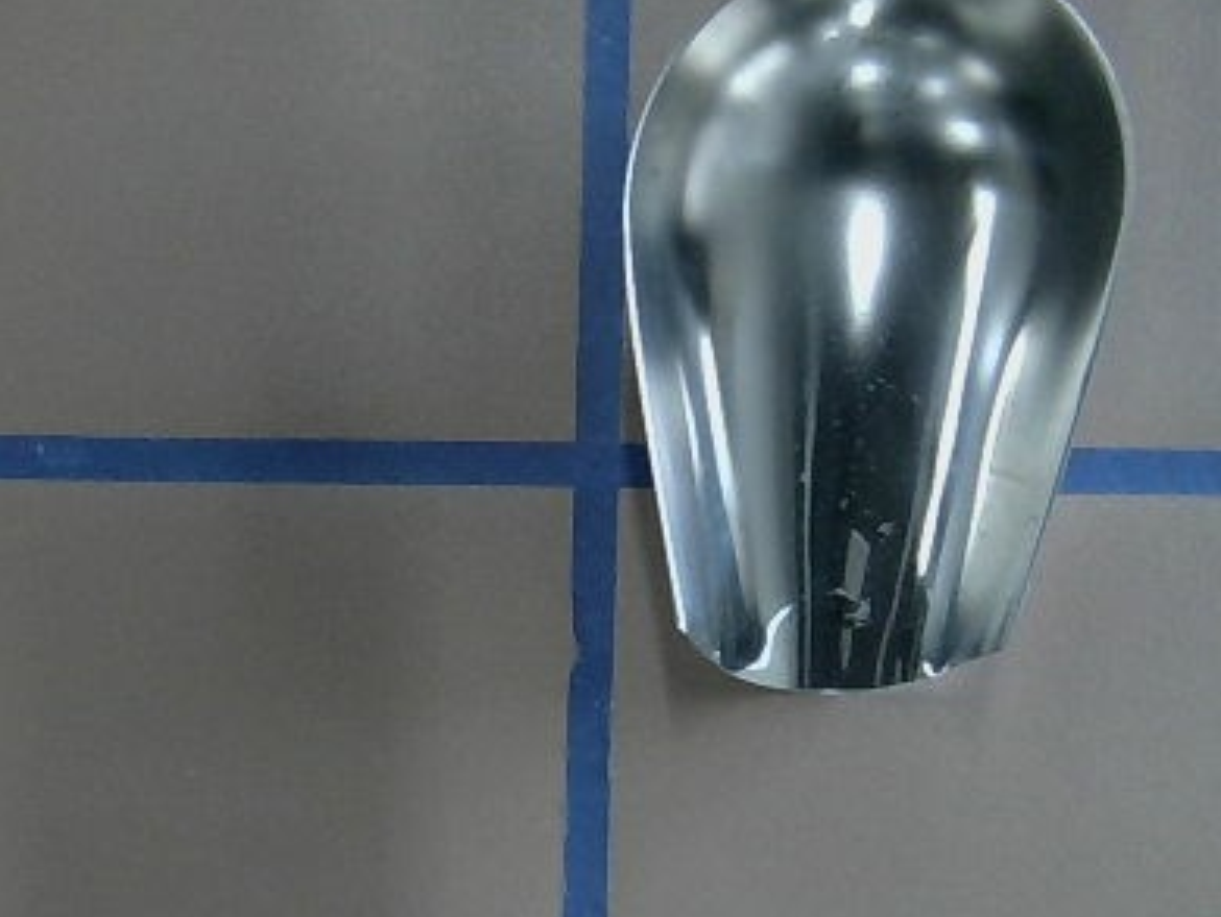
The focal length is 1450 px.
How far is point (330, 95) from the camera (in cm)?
32.3
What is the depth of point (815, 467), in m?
0.29
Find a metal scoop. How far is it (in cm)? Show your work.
Position in the image: (875, 323)
Opposite edges: (627, 303), (1106, 303)
Size in the image = 1106 − 627 = 479 px
True size ≈ 9.3 cm
Distance from the camera = focal length × true size / size in the image = 1450 × 9.3 / 479 = 28.2 cm
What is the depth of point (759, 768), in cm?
32.0
